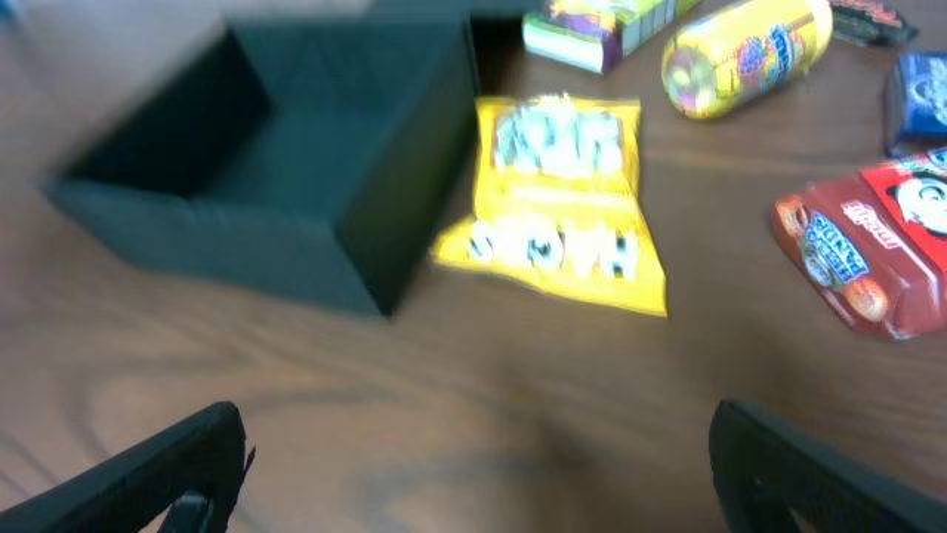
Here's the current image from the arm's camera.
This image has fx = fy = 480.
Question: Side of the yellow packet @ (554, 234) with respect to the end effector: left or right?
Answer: right

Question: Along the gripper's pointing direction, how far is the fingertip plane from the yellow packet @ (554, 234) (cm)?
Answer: ~15.6 centimetres

